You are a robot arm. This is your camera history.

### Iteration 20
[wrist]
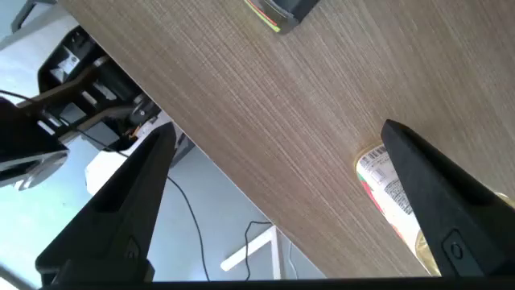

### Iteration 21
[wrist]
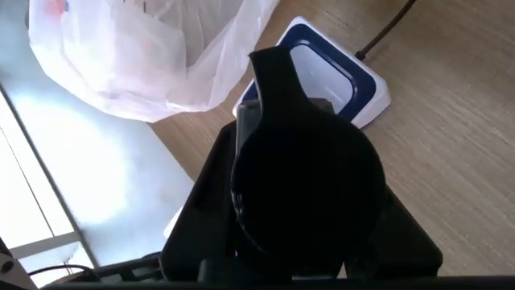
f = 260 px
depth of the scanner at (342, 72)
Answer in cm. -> 19.0 centimeters
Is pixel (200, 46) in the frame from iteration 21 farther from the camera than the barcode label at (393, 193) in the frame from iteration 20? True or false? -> True
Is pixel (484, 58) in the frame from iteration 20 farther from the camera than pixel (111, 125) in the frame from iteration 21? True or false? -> False
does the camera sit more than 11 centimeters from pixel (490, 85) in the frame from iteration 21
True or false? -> True
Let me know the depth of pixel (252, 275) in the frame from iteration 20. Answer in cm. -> 128.3 centimeters
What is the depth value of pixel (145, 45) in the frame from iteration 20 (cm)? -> 24.0 centimeters
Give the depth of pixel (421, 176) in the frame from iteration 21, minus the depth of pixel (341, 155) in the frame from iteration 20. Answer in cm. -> -5.0 centimeters
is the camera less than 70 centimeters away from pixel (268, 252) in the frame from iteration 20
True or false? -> False
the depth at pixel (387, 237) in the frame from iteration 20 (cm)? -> 30.3 centimeters
